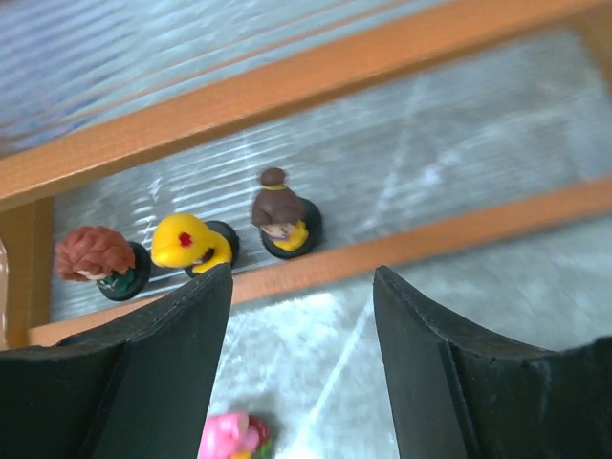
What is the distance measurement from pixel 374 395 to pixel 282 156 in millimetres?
193

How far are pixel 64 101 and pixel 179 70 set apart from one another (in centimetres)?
13.0

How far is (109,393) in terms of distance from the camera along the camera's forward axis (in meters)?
0.063

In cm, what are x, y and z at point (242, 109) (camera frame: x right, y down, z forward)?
(-2.6, -4.4, 13.9)

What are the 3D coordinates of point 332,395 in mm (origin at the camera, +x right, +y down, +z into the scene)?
(13, 113, 253)

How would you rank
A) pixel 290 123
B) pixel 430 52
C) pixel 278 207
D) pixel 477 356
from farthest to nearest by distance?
pixel 290 123 > pixel 278 207 > pixel 430 52 > pixel 477 356

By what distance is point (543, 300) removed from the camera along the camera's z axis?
0.240m

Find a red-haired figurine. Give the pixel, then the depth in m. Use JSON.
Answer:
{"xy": [96, 258], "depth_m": 0.241}

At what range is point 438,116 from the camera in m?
0.290

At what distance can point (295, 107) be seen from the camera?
139mm

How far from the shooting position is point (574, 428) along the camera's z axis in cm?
3.8

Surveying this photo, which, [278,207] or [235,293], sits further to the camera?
[235,293]

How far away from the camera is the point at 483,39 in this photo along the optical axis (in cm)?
12.6

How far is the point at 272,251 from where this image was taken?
10.43 inches

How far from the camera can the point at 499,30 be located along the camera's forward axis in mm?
124

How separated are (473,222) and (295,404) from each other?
170 mm

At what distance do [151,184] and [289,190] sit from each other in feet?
0.553

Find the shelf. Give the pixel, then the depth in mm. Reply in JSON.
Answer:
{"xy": [430, 234], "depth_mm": 243}

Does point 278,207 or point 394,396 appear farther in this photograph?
point 278,207
